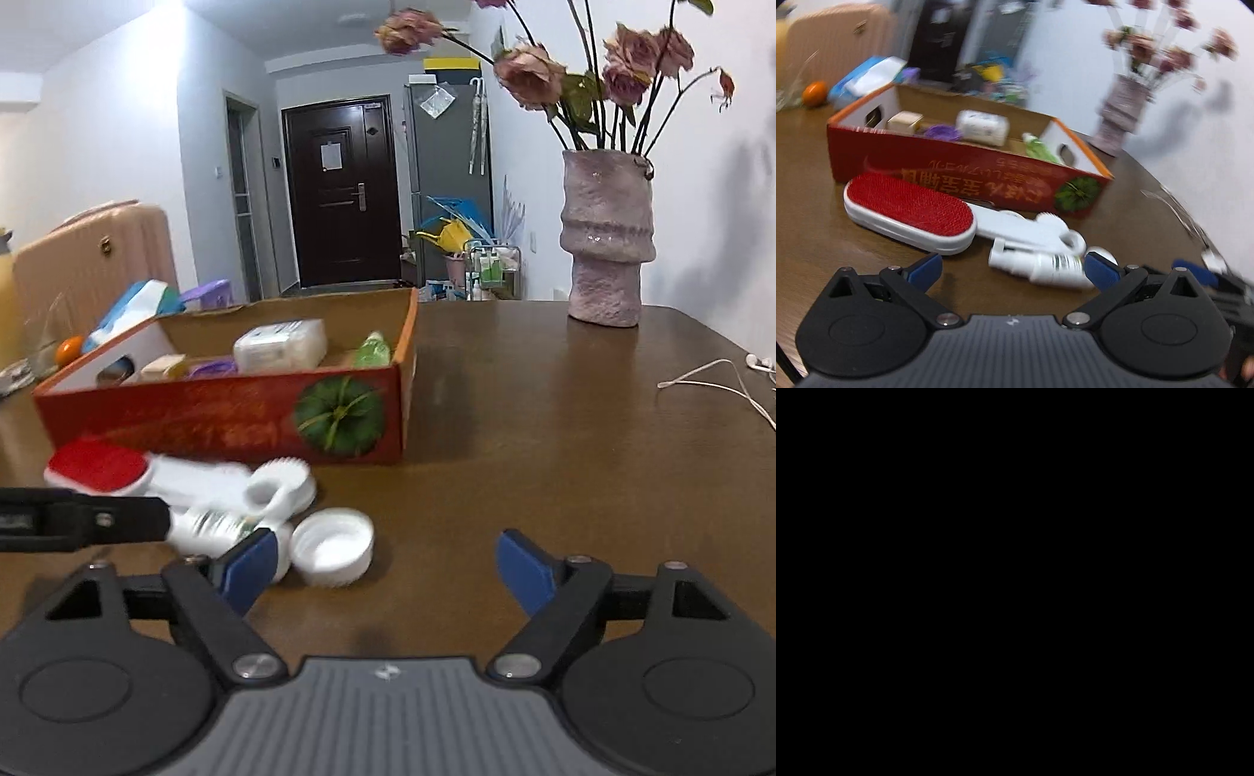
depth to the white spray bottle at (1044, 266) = 17 centimeters
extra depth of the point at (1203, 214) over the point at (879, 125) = 19 centimeters
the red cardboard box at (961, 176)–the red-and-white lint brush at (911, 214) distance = 7 centimeters
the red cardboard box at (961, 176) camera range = 22 centimeters
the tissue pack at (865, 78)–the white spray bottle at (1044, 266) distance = 43 centimeters
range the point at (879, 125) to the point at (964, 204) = 21 centimeters
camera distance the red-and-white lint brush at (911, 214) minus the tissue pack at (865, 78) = -14 centimeters
